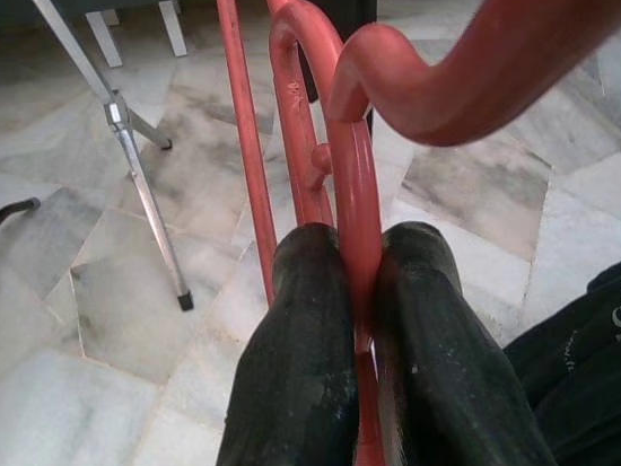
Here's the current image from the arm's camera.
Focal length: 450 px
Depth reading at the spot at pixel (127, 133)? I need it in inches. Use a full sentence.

Seen from the camera, the spot at pixel (127, 133) lies at a depth of 30.0 inches.

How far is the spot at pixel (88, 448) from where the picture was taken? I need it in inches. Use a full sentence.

In this image, the depth of the spot at pixel (88, 448) is roughly 29.0 inches.

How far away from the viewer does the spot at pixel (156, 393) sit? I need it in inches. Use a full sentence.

The camera is separated from the spot at pixel (156, 393) by 30.7 inches.

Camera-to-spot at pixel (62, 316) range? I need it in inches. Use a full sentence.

The spot at pixel (62, 316) is at a depth of 34.5 inches.

